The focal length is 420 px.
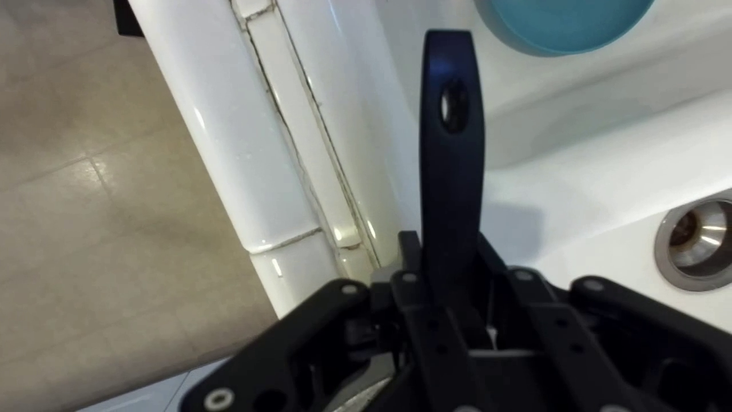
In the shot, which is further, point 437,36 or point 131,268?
point 131,268

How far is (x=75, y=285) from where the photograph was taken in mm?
1230

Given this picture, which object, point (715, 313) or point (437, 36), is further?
point (715, 313)

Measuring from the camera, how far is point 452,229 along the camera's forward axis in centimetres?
13.5

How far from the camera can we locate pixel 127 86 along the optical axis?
1086mm

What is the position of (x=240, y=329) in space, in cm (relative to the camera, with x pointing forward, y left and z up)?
(127.1, 38.9, -36.5)

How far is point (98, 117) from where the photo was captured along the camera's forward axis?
1107mm

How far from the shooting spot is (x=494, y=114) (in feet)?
1.202

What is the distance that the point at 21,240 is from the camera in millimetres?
1188

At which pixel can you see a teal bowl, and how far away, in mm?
(564,22), 340 mm

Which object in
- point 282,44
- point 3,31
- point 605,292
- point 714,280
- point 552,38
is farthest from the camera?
point 3,31

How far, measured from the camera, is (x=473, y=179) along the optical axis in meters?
0.130

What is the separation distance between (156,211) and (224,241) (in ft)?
0.665

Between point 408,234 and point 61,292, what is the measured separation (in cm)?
143.0

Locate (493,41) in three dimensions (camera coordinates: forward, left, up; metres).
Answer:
(0.358, -0.107, 0.143)

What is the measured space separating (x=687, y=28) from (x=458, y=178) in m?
0.372

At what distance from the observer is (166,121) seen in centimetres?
111.1

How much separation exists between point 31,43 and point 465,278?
133.8 cm

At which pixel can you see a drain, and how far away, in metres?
[697,241], 0.445 metres
